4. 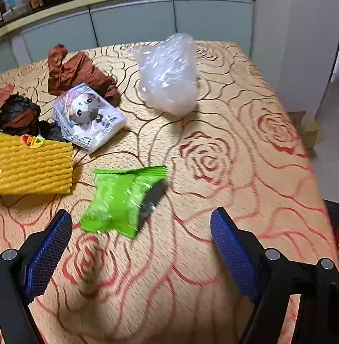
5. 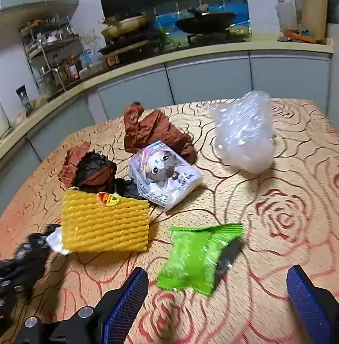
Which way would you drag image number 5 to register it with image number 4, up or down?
up
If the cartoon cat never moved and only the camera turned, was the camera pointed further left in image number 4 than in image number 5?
no
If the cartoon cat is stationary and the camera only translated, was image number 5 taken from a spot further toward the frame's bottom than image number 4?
no
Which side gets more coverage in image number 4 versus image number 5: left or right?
right
